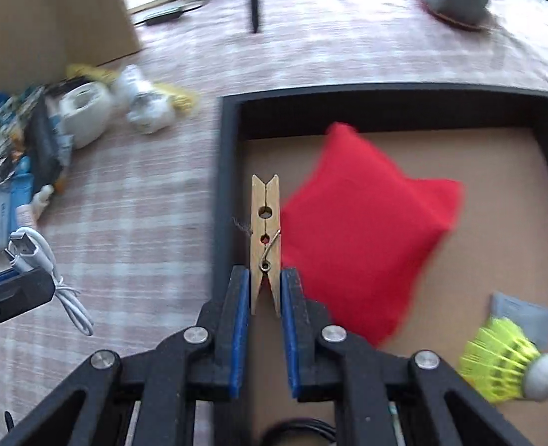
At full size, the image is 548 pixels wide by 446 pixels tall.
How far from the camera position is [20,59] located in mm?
287

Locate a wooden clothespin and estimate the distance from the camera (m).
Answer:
(265,232), 0.127 m

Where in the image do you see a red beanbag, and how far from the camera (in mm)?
(369, 232), 164 mm

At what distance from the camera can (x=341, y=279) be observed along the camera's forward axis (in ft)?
0.537

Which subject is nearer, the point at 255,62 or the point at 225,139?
the point at 225,139

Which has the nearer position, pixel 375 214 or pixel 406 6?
pixel 375 214

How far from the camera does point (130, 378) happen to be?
0.066m

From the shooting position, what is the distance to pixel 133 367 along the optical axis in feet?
0.228

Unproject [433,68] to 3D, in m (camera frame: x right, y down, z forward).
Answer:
(0.171, -0.159, 0.266)

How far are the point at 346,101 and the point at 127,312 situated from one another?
0.230m

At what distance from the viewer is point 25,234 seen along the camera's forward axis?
12.0 centimetres

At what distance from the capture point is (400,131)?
238mm

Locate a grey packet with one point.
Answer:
(523, 317)

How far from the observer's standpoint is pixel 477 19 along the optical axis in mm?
275

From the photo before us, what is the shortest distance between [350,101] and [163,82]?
0.680 ft

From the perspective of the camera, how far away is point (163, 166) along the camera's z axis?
0.255 m

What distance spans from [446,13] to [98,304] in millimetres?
503

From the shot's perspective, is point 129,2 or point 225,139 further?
point 129,2

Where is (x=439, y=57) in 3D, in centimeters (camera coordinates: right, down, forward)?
(18.7, -17.9, 27.2)

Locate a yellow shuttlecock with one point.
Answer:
[508,357]

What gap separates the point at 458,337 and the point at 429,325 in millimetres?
26
